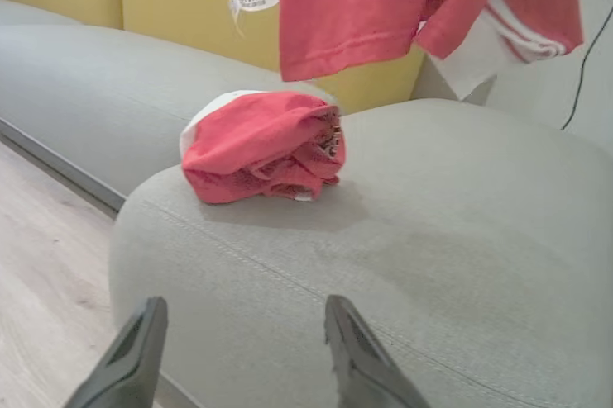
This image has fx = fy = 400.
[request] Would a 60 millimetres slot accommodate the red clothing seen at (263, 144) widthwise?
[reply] No.
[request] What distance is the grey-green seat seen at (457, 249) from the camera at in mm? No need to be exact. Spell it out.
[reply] Four hundred seven millimetres.
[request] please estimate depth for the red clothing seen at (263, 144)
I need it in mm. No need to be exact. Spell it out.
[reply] Three hundred eighty-eight millimetres.
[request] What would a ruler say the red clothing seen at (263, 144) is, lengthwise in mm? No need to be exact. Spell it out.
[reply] One hundred seventy-eight millimetres.
